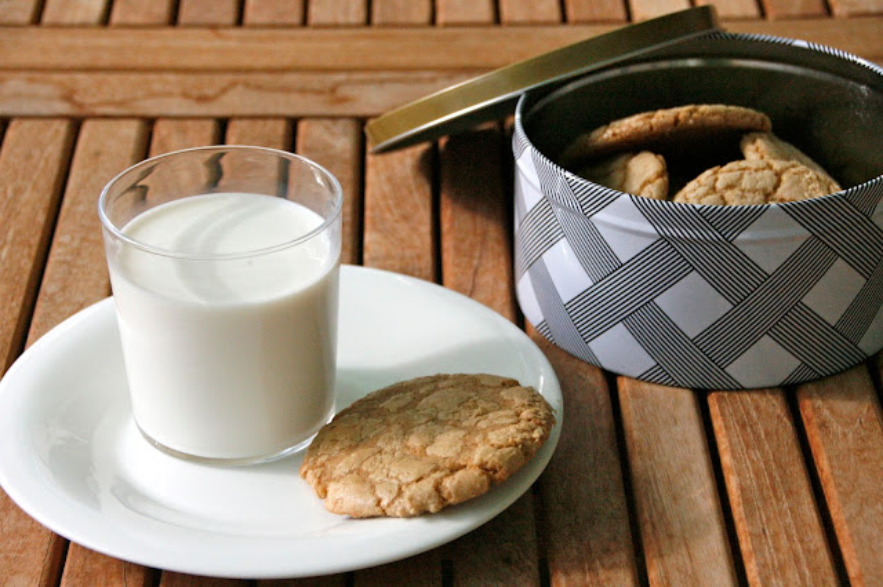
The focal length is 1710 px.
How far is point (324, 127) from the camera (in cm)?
80.4
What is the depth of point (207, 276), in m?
0.551
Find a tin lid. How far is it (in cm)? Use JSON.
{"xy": [530, 77], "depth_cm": 68.2}
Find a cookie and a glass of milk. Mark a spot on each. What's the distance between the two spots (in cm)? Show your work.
Cookie: pixel (425, 444), depth ~ 55.3 cm
Glass of milk: pixel (225, 298), depth ~ 55.1 cm
Difference in the image plane ~ 8.0 cm
Depth difference = 55.3 - 55.1 = 0.2 cm
Distance = sqrt(difference in the image plane**2 + depth difference**2) = sqrt(8.0**2 + 0.2**2) = 8.0 cm
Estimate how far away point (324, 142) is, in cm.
79.3
